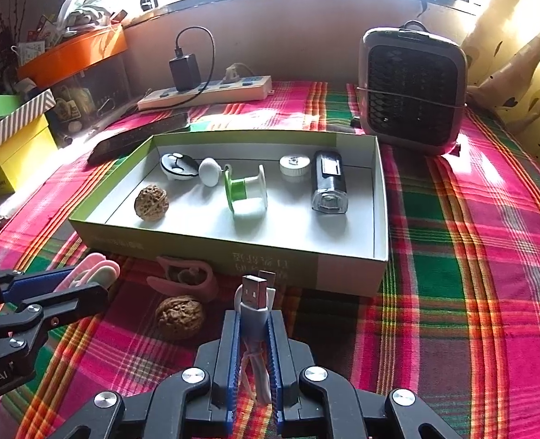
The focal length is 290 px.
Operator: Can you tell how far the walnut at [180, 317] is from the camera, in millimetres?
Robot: 142 millimetres
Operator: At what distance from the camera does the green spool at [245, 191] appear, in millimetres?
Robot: 219 millimetres
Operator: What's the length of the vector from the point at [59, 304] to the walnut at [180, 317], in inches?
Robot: 2.6 inches
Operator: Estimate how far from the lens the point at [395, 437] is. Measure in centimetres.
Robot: 5.1 centimetres
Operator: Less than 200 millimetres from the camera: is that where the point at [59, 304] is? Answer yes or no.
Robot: yes
